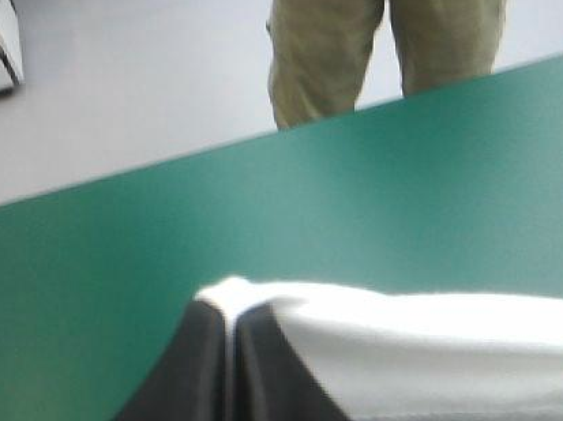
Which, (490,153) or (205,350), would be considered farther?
(490,153)

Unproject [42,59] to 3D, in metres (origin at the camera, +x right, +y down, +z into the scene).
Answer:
(-0.821, -0.522, 2.249)

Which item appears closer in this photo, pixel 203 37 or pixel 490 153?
pixel 490 153

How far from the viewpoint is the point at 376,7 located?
103.9cm

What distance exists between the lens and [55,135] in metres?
1.99

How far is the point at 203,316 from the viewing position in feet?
0.35

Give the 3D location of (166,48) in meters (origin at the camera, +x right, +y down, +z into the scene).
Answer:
(-0.380, -0.541, 2.196)

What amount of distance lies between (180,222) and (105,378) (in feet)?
0.58

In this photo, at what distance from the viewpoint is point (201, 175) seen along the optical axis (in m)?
0.74

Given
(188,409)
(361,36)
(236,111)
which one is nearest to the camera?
(188,409)

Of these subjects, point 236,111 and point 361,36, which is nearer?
point 361,36

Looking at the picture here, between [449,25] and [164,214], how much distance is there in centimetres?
55.7

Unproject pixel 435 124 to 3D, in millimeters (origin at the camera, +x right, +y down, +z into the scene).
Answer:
(166, -94, 743)

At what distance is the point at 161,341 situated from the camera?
613 mm

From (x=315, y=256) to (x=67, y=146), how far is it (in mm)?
1481

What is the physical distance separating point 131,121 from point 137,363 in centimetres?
147.6

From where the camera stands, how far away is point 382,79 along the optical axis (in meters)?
1.90

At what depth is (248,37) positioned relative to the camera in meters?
2.17

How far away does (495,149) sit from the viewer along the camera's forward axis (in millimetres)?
711

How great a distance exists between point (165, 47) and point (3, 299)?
166.2 cm

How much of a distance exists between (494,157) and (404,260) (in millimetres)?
158

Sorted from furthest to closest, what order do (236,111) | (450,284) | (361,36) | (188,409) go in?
(236,111), (361,36), (450,284), (188,409)

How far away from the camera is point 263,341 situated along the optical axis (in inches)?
3.94
